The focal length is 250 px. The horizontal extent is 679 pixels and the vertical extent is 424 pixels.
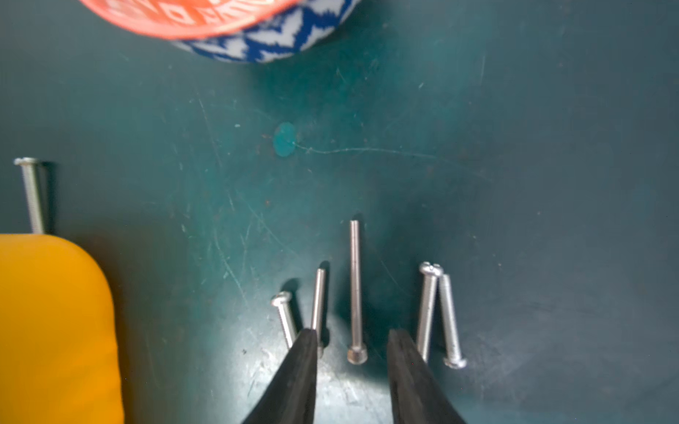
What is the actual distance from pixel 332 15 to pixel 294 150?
0.181ft

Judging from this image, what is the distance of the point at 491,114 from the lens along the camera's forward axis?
0.335ft

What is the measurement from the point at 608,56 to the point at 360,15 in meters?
0.10

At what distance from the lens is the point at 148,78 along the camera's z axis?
132 millimetres

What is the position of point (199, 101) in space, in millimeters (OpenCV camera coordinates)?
(-72, -53, 127)

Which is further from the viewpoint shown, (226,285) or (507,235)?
(226,285)

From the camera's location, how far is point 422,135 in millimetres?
107

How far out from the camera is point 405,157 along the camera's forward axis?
10.8 cm

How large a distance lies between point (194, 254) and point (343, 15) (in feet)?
0.39

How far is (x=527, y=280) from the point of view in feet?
0.33

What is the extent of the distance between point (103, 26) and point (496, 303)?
0.24m

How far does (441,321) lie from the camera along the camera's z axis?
0.10 meters

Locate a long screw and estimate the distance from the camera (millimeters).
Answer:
(353, 291), 110 millimeters

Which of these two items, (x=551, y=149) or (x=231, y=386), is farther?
(x=231, y=386)

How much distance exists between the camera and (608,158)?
0.09 meters

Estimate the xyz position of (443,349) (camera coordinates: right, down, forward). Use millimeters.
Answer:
(44, 54, 105)

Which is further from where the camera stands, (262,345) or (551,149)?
(262,345)

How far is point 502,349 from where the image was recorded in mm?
101
